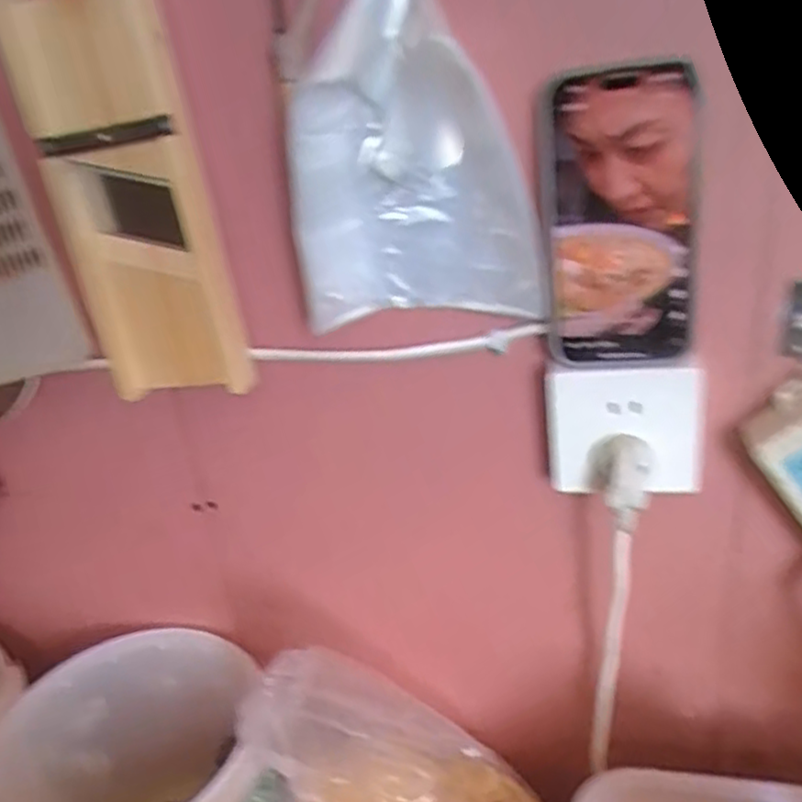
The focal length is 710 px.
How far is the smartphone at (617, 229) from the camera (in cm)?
39.4
